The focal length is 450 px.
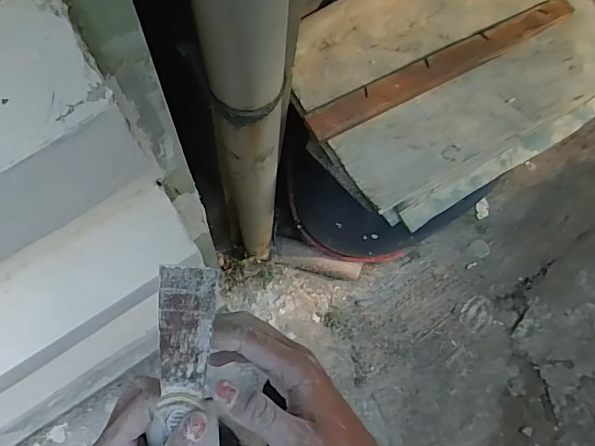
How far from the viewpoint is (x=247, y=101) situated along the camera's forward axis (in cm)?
50.1

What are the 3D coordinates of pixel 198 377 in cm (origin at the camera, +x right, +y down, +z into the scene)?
(-6.6, 10.1, 28.8)

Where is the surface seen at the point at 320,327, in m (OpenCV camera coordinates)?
(0.070, 0.341, 1.488)

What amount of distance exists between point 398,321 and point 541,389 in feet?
1.576

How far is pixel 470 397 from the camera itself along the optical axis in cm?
151.4

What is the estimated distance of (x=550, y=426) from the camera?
1536mm

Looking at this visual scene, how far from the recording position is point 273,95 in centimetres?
51.7

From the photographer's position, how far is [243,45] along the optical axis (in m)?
0.394

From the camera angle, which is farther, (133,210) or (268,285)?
(268,285)

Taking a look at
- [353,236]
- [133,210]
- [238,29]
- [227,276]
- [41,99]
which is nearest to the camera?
[41,99]

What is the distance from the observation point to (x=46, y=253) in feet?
1.411

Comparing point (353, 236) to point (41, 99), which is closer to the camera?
point (41, 99)

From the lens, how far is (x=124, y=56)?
0.282 m

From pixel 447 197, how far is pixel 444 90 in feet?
0.629

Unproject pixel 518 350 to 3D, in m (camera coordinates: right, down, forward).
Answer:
(0.711, 0.417, 1.579)

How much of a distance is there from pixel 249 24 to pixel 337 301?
4.219 feet

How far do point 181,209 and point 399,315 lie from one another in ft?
3.809

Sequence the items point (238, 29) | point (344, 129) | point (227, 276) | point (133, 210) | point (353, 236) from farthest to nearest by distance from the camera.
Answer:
point (227, 276) > point (353, 236) > point (344, 129) > point (133, 210) > point (238, 29)

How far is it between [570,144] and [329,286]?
3.195 feet

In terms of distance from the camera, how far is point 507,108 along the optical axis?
0.800 meters

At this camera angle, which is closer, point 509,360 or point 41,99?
point 41,99

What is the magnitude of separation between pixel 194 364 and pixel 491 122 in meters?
0.689

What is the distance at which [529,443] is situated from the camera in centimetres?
152.6
